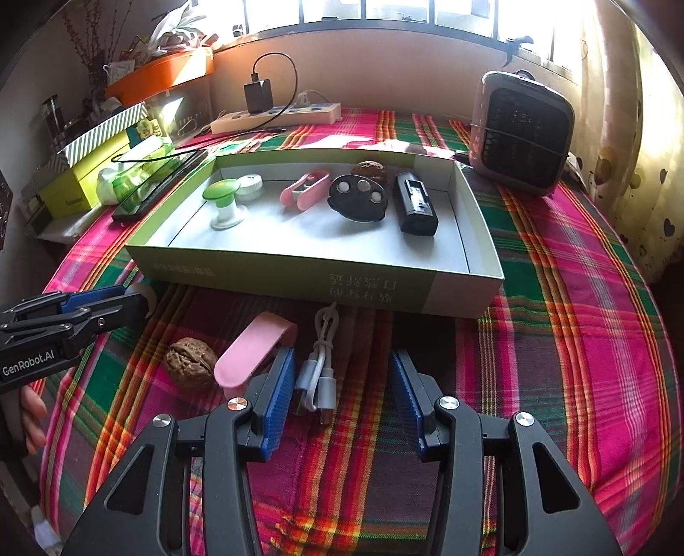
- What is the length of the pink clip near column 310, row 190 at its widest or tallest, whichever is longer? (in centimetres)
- It's about 4.5 cm long.
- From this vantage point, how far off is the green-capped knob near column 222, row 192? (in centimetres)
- About 18.3 cm.
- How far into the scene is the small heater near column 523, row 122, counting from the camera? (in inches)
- Roughly 7.1 in from the viewpoint.
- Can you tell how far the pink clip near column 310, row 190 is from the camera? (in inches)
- The camera is 8.0 in from the pink clip near column 310, row 190.
